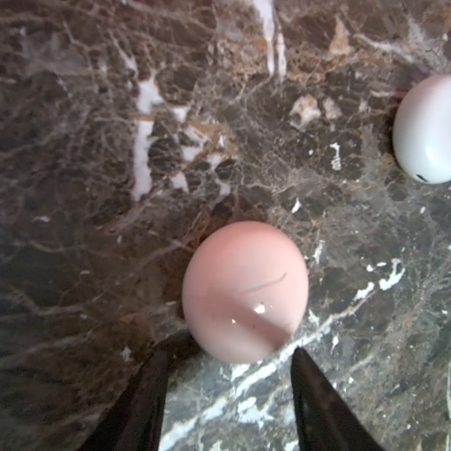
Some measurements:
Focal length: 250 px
Query: A vertical line starts at the photo's centre and slides sideways. To reach a side edge without ever crossing the closed white round case at (437, 128), which way should it slide, left or right?
Result: Left.
Query: Turning the image 90 degrees clockwise, in which half would the closed white round case at (437, 128) land, bottom or top?
Result: Bottom.
